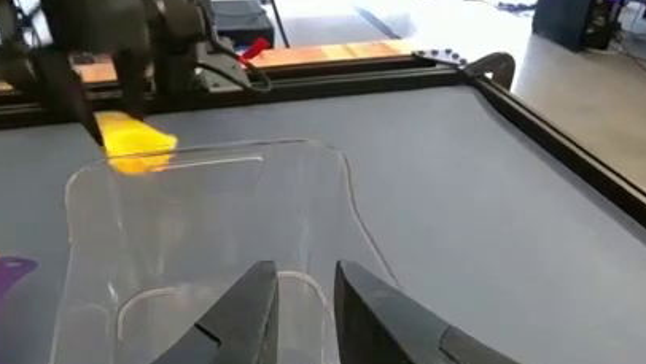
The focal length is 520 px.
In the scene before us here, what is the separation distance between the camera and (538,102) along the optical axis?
2651 mm

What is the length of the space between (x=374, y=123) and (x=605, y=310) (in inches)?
11.50

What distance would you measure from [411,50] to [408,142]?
0.759 feet

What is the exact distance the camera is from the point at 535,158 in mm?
532

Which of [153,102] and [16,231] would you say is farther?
[153,102]

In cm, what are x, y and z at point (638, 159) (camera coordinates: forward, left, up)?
(223.6, -126.6, 8.6)

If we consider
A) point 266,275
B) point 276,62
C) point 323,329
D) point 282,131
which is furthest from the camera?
point 276,62

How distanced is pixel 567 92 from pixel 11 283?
2905 mm

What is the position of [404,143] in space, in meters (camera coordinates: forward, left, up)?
(0.542, -0.081, 0.038)

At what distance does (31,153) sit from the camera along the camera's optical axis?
19.26 inches

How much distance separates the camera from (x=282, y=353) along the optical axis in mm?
308

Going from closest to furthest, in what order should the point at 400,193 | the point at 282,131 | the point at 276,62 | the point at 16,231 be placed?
the point at 16,231, the point at 400,193, the point at 282,131, the point at 276,62

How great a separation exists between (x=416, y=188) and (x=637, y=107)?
8.701ft

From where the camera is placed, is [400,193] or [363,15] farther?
[363,15]

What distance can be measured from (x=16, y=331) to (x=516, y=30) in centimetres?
360.0

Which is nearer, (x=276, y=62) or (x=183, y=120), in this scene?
(x=183, y=120)

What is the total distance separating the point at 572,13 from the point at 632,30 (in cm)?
63.0

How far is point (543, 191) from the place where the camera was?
0.483 m

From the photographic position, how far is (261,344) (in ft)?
0.227

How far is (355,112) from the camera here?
0.597 metres

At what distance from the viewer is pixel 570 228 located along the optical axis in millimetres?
440

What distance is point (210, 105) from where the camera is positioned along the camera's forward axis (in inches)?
23.15

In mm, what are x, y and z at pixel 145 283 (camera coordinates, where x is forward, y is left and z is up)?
(350, 124, -71)
